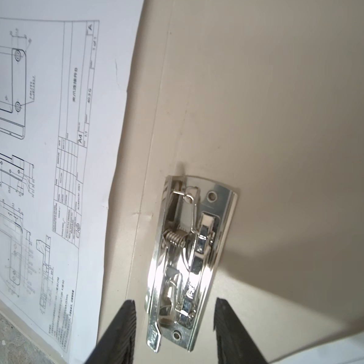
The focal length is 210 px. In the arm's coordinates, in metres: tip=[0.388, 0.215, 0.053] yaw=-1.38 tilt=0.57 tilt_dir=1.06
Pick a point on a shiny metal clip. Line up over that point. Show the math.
Shiny metal clip: at (190, 261)
Spot straight below the gripper: (194, 278)
Error right in the picture ≈ -0.002 m
Error up in the picture ≈ 0.010 m
Picture right, in the arm's axes = (cos(yaw), sin(yaw)) = (cos(-1.38), sin(-1.38)) = (0.190, -0.982)
Picture up, in the arm's axes = (-sin(yaw), cos(yaw)) = (0.982, 0.190)
Move = error right · picture right + error up · picture up = -0.002 · (0.190, -0.982) + 0.010 · (0.982, 0.190) = (0.009, 0.004) m
New position = tip + move = (0.388, 0.215) + (0.009, 0.004) = (0.397, 0.219) m
Distance to move = √(0.009² + 0.004²) = 0.010 m
Lined up to begin with (within 0.02 m)? 0.010 < 0.02, so yes
